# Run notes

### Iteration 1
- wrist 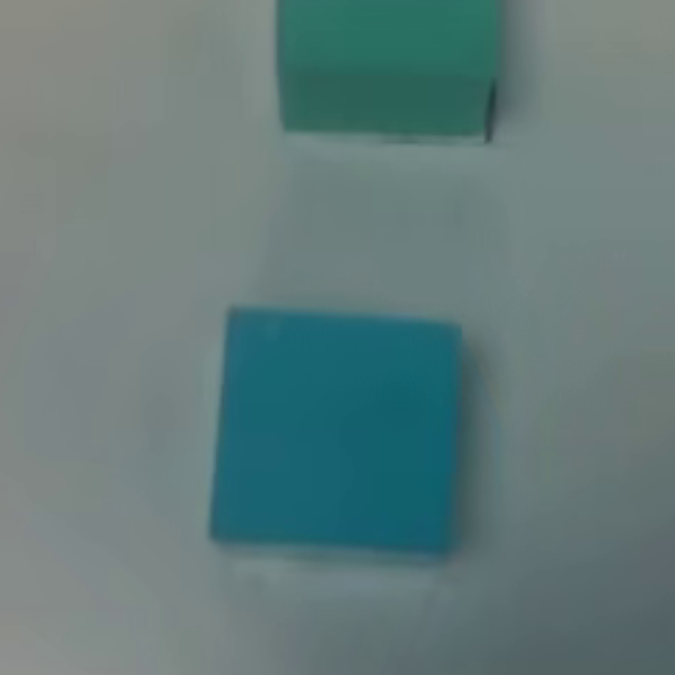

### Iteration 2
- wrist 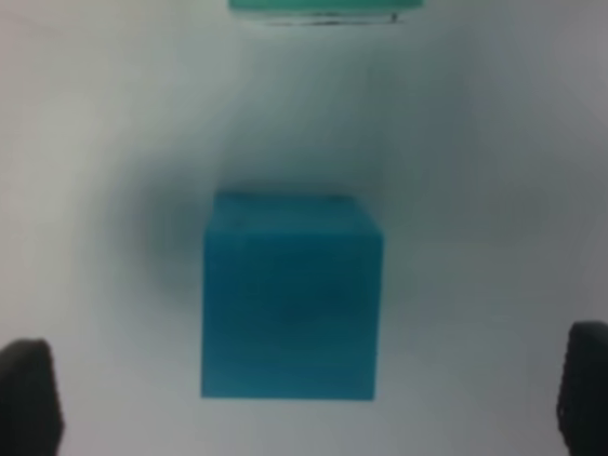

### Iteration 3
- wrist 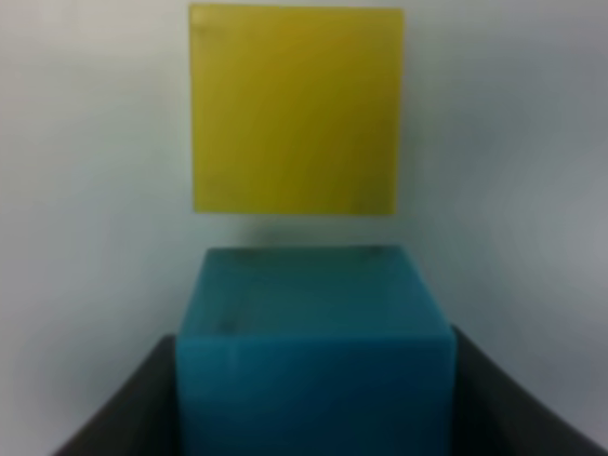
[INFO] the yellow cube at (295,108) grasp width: 4 cm.
